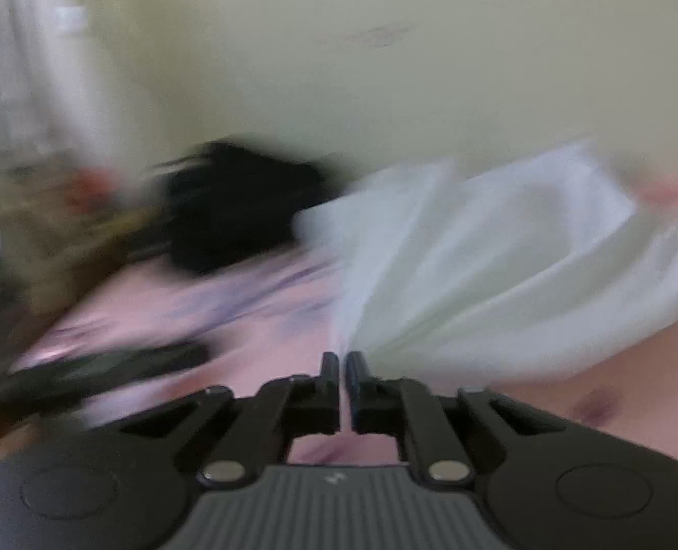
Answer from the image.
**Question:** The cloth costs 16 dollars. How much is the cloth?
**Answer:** 16 dollars

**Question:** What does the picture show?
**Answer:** A black gripper faces a pink patterned surface with a crumpled white cloth and a dark black object on it, next to a pale wall.

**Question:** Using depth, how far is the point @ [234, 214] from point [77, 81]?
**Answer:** 58.2 centimeters

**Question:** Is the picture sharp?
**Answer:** No, the scene beyond the gripper is quite blurry.

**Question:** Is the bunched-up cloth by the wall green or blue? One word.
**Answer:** White

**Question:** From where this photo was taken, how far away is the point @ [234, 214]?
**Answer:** 44.1 centimeters

